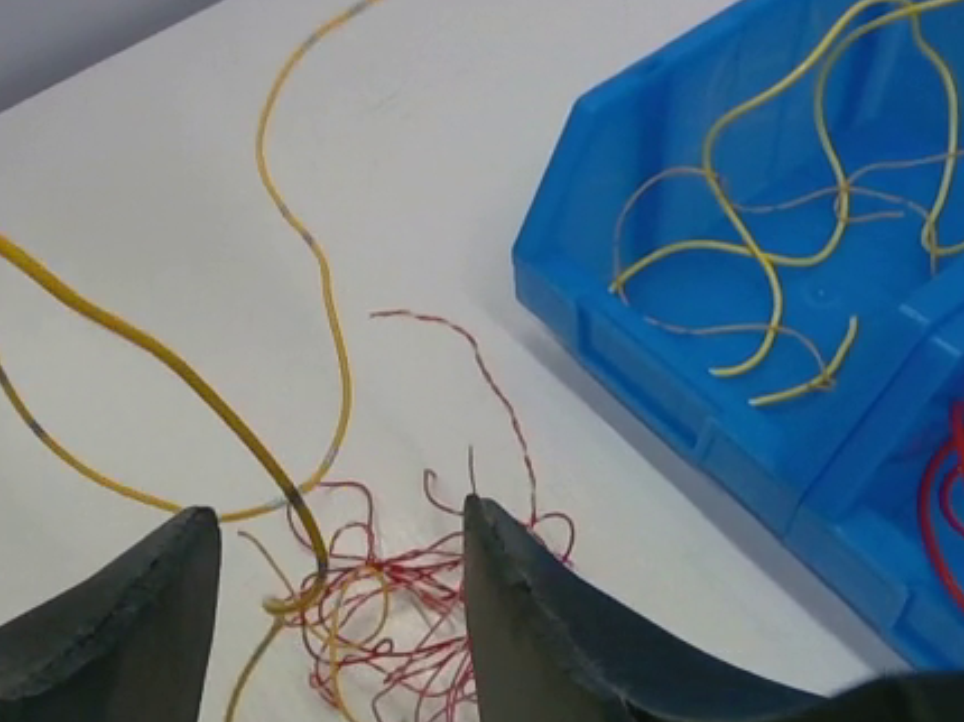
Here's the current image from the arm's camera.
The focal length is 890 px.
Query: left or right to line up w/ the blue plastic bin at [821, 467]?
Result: Right
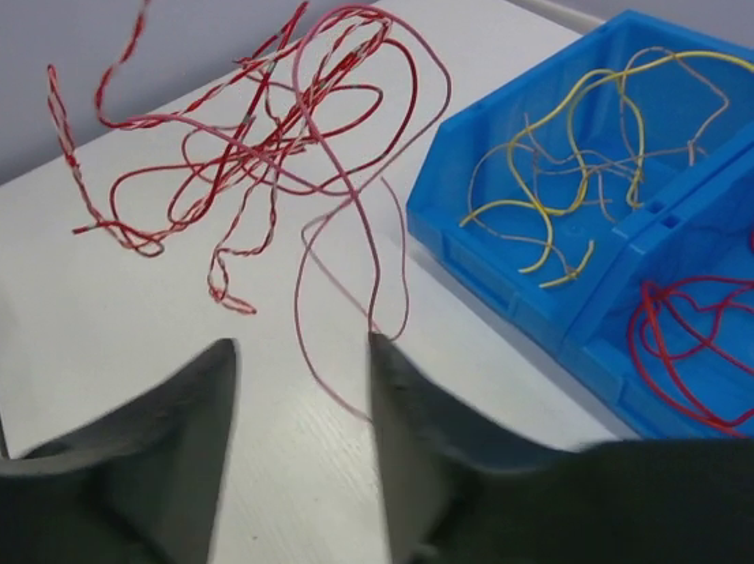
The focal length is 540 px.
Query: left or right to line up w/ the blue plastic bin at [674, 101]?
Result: Right
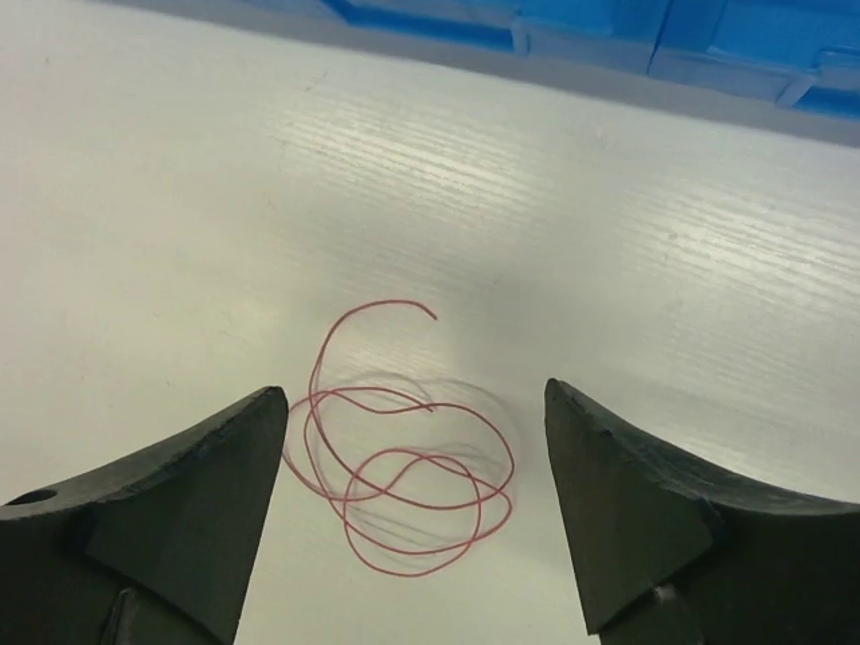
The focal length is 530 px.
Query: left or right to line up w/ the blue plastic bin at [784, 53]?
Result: Right
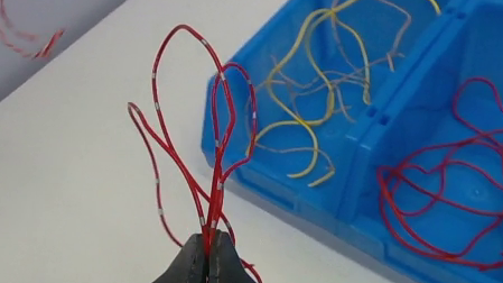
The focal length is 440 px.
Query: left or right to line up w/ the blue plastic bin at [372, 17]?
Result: Right
